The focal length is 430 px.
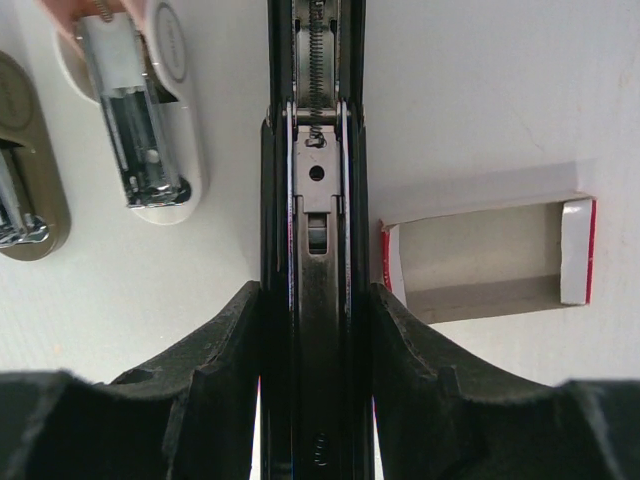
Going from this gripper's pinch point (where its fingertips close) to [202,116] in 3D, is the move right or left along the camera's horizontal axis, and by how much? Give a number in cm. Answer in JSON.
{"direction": "left", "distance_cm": 3.7}

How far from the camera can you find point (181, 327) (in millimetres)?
162

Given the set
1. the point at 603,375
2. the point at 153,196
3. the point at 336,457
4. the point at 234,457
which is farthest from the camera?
the point at 603,375

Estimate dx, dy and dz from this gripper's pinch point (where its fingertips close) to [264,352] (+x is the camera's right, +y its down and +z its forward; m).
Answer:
(-0.015, 0.014, -0.030)

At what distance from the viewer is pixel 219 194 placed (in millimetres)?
146

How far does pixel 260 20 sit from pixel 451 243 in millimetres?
94

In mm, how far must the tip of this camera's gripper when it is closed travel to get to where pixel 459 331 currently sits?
56

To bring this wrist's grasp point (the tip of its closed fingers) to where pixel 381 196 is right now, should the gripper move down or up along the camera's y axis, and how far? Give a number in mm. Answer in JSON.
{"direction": "up", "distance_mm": 32}

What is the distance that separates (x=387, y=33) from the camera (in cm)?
12.9

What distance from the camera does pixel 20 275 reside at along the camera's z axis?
0.158 meters

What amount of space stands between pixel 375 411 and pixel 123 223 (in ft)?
0.343

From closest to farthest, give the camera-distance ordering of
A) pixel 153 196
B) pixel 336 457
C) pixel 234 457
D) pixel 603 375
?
pixel 234 457, pixel 336 457, pixel 153 196, pixel 603 375

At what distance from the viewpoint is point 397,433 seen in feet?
0.286

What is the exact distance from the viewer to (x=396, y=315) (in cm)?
10.8

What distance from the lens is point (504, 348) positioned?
160mm

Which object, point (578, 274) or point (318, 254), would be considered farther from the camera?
point (578, 274)

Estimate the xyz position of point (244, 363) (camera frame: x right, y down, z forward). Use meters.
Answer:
(-0.016, 0.026, 0.091)

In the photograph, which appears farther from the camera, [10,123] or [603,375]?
[603,375]

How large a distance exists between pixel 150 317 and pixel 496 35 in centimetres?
15.2

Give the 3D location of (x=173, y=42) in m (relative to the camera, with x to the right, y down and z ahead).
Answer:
(-0.041, -0.055, 0.120)

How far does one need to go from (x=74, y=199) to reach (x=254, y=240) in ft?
0.208

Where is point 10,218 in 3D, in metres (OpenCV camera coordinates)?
(-0.098, -0.007, 0.135)

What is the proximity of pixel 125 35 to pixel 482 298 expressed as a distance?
0.453 feet

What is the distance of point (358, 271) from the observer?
0.121 meters

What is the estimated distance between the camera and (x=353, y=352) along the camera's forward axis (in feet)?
0.384

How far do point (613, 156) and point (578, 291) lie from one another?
48mm

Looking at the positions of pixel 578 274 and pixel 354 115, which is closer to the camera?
pixel 354 115
